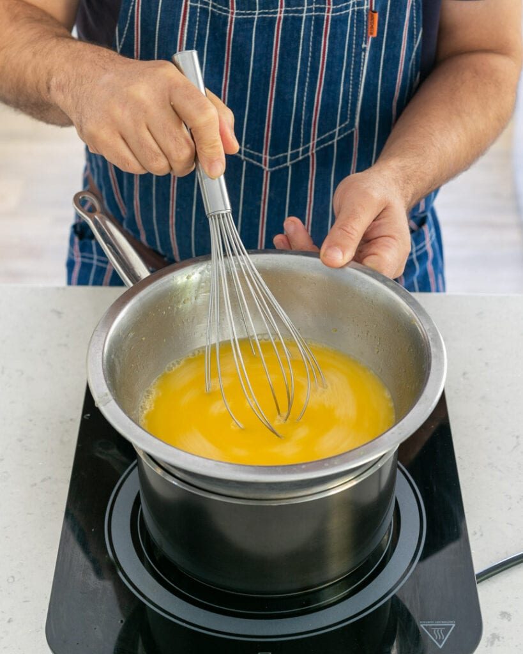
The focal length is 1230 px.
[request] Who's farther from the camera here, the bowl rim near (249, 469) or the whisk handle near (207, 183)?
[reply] whisk handle
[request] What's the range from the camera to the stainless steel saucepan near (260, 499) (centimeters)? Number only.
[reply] 75
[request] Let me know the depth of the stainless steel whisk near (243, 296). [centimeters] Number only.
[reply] 90
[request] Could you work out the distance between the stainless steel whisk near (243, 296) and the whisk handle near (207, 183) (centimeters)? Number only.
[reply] 9
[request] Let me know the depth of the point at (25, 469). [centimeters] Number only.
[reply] 90
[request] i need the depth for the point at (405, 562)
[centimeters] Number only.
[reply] 83
